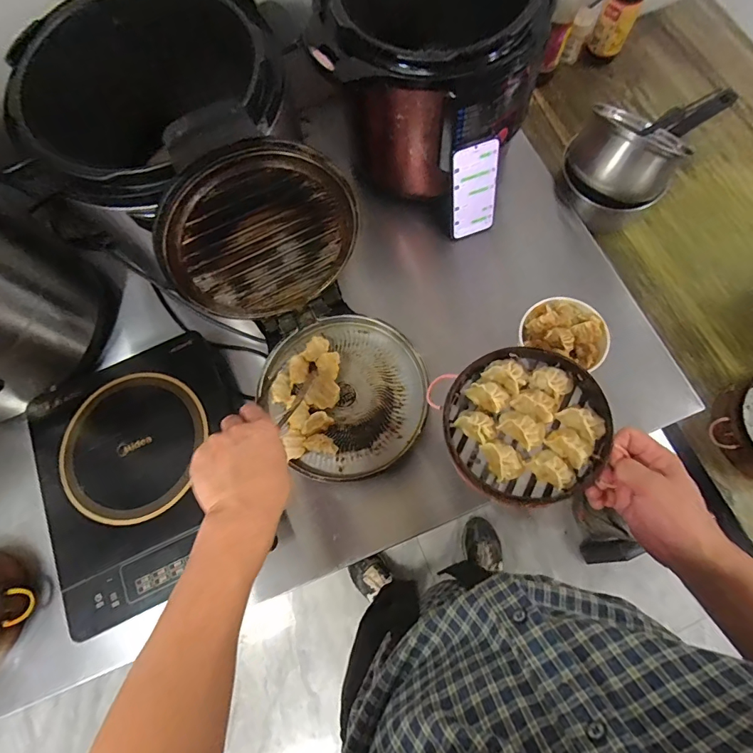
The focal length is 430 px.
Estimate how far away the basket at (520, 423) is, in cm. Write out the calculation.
Edge pixels: (443, 426), (613, 426)
True size across the view ≈ 18.1 cm
Size in pixels = 613 - 443 = 170 px
Depth = focal length * true size / size in pixels = 430 * 18.1 / 170 = 45.8 cm
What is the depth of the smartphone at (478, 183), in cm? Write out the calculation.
Edge pixels: (475, 143), (475, 234)
True size across the view ≈ 14.1 cm
Size in pixels = 234 - 143 = 91 px
Depth = focal length * true size / size in pixels = 430 * 14.1 / 91 = 66.6 cm
